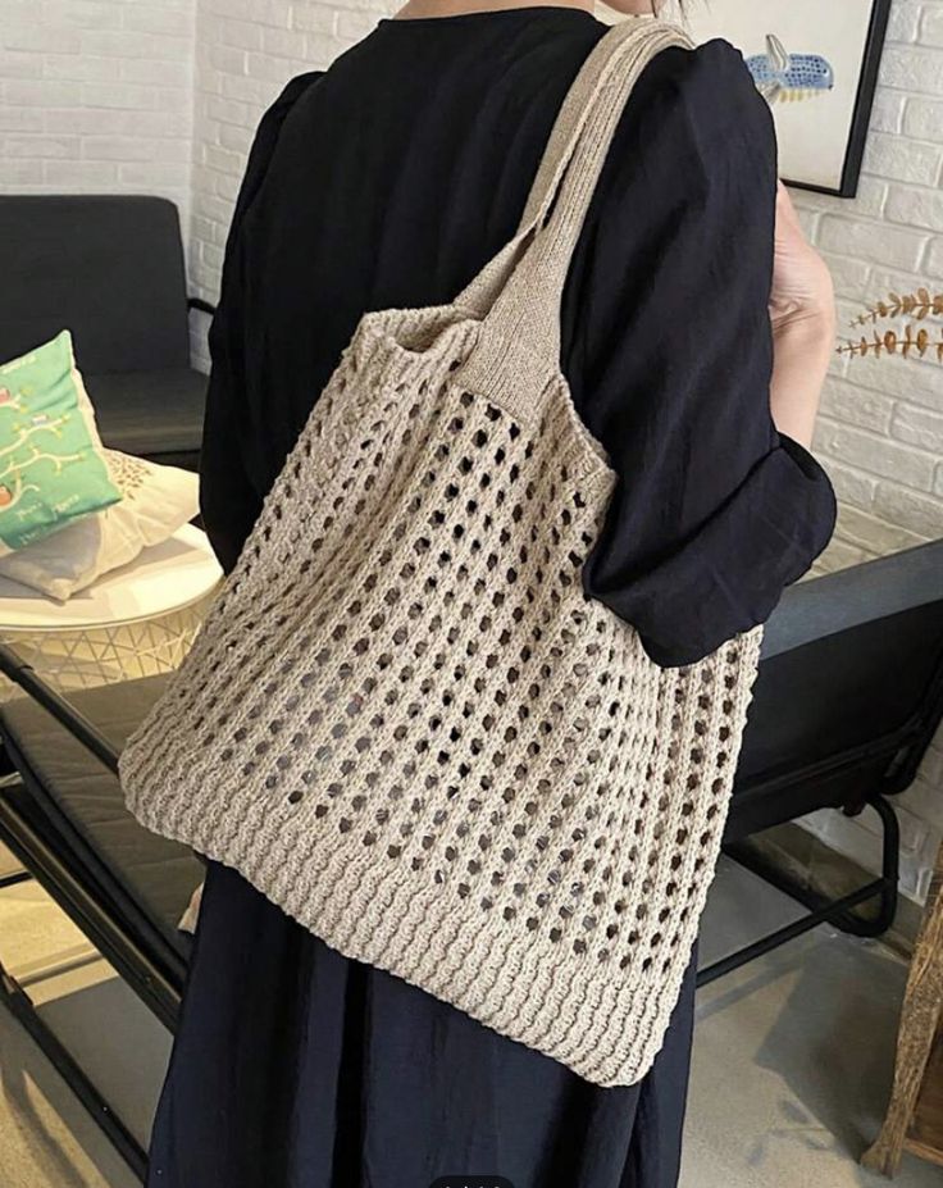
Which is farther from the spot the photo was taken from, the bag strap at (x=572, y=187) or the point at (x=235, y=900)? The point at (x=235, y=900).
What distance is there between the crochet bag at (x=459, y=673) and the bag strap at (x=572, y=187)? 1.0 ft.
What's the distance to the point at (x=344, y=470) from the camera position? 4.3 ft.
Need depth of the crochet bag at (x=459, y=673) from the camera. 4.3 ft.
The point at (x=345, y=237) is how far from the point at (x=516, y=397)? 0.5 ft.
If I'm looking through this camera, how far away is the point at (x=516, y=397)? 4.1 ft.
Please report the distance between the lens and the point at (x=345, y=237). 4.3 ft.
